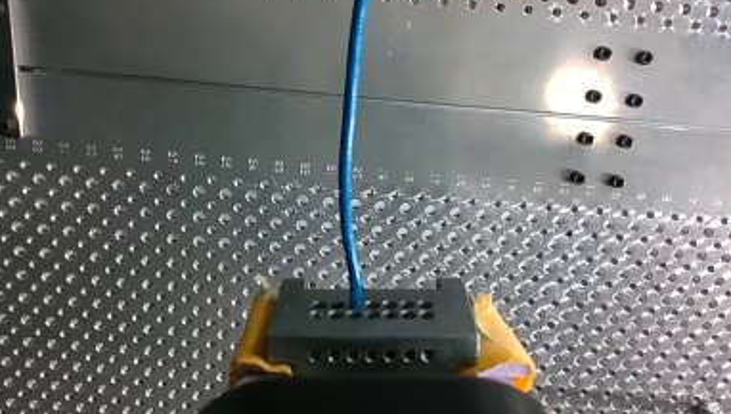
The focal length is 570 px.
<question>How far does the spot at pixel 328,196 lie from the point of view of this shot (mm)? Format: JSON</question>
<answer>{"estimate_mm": 446}</answer>
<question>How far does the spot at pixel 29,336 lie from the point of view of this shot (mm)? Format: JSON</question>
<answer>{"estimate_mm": 474}</answer>
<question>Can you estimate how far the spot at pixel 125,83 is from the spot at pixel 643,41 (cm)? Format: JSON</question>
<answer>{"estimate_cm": 37.3}</answer>
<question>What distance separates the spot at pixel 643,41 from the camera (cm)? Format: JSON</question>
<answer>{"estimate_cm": 41.8}</answer>
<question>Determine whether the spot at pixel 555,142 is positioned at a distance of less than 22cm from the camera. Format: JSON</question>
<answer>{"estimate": false}</answer>
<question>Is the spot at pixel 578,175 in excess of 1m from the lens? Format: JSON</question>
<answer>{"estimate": false}</answer>
